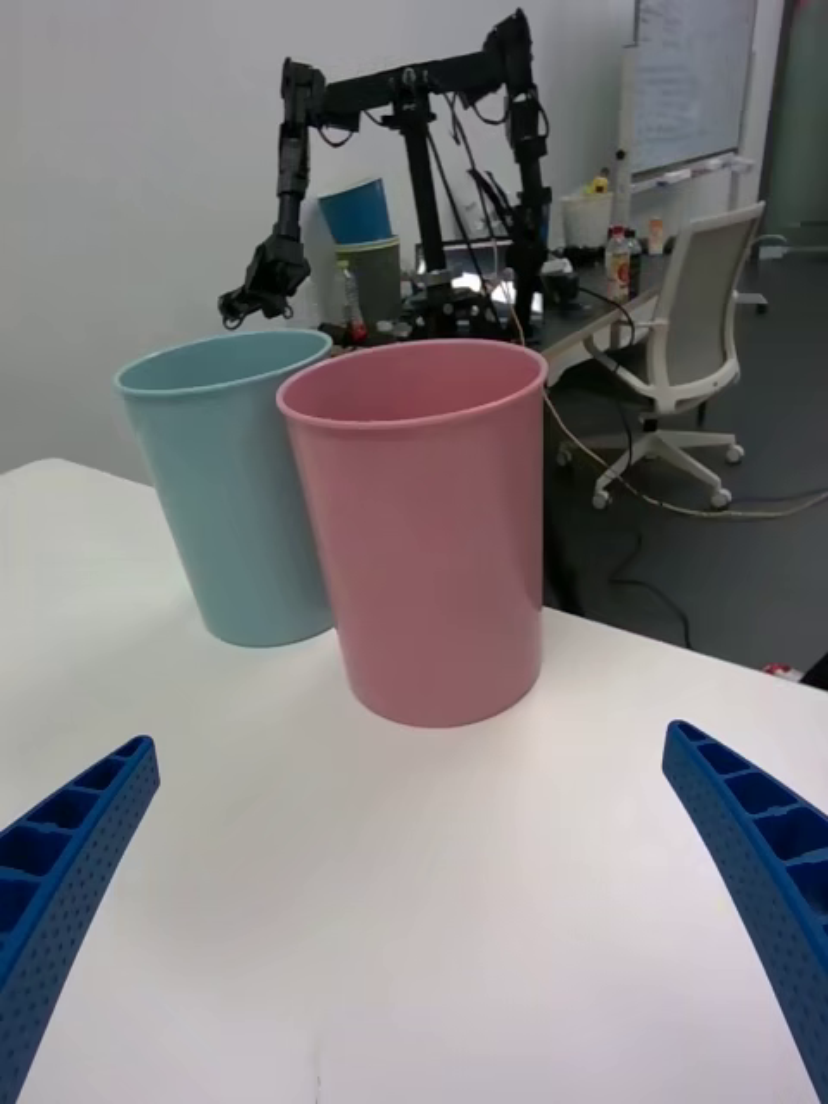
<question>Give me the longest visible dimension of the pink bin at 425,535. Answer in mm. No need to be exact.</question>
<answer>265</answer>
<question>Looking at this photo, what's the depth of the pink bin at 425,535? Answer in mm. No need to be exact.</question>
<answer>380</answer>
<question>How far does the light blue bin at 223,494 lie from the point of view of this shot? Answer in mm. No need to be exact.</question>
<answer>487</answer>
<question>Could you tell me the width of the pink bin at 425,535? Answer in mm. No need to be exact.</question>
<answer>144</answer>
